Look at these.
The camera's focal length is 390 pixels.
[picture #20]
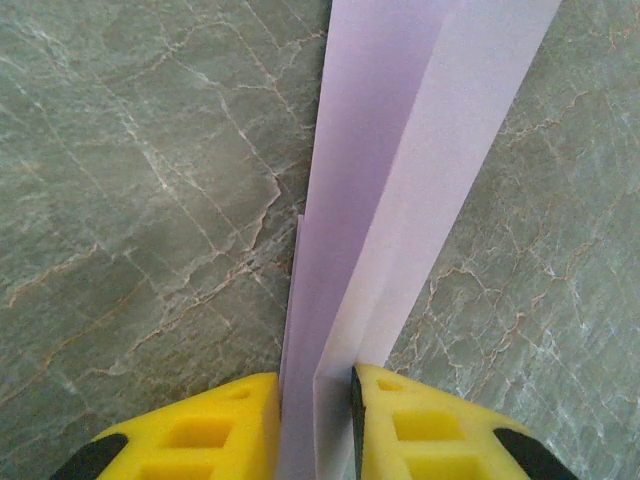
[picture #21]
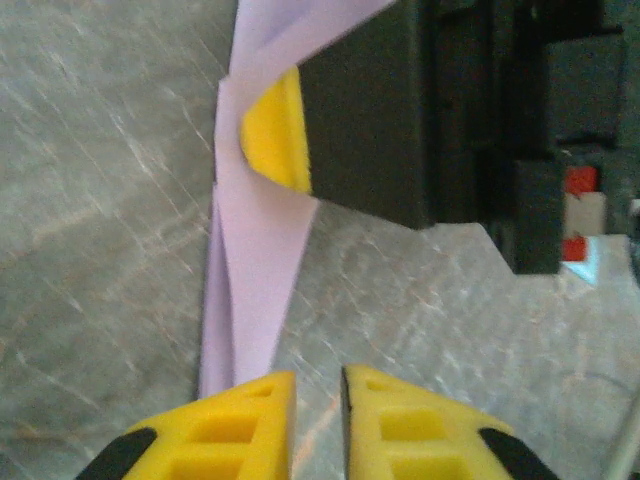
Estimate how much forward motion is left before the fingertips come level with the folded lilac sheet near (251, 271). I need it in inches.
roughly 1.9 inches

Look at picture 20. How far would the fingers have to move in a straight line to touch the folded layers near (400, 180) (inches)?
roughly 2.3 inches

